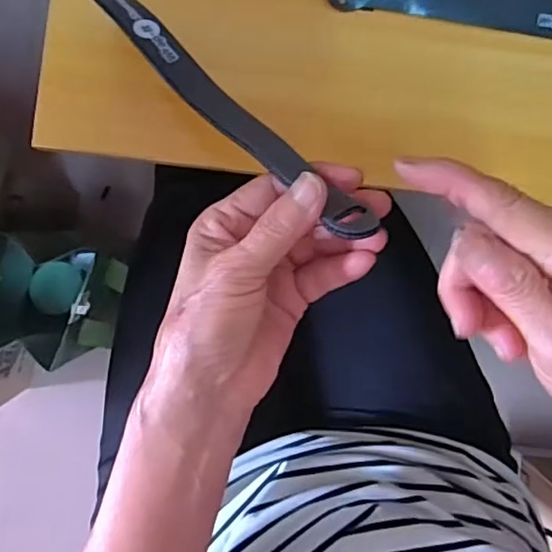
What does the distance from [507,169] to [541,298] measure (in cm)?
16.7

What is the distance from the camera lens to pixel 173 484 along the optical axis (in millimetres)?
274

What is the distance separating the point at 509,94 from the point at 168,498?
11.55 inches

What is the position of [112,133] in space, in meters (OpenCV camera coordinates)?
(-0.093, -0.082, 0.334)

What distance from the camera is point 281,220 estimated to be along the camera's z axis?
0.243m

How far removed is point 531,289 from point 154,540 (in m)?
0.202

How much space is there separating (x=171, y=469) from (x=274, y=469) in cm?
15.2

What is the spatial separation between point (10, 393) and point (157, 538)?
564 mm

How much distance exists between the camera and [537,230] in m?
0.216

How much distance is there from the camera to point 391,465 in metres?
0.403

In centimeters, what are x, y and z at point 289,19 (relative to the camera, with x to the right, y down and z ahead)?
(0.8, -15.6, 34.6)

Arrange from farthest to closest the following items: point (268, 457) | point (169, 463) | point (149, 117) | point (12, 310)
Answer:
point (12, 310), point (268, 457), point (149, 117), point (169, 463)

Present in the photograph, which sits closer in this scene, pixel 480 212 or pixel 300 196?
pixel 480 212

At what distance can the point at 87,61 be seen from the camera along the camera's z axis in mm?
325

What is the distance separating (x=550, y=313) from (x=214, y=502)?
0.182m

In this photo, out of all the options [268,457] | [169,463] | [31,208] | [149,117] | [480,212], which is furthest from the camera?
[31,208]

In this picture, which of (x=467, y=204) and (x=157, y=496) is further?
(x=157, y=496)

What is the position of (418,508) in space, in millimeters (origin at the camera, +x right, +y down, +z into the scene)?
(87, 141, 368)

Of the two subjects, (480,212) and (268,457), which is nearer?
(480,212)

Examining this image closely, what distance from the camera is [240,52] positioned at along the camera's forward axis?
346 millimetres

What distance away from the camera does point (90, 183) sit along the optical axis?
83.4 cm

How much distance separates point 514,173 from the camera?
0.362 meters

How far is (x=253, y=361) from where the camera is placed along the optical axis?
0.268m
